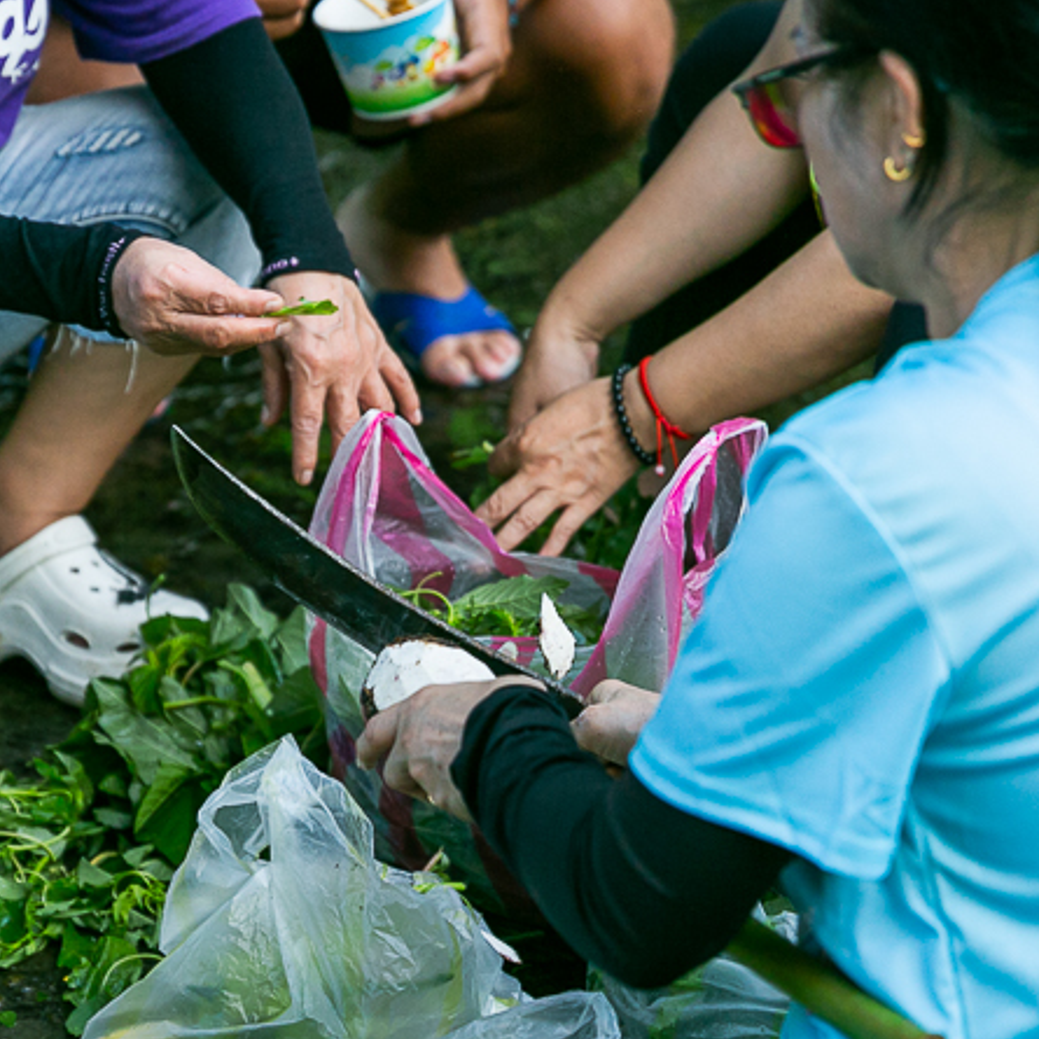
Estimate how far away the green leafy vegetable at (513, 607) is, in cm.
225.2
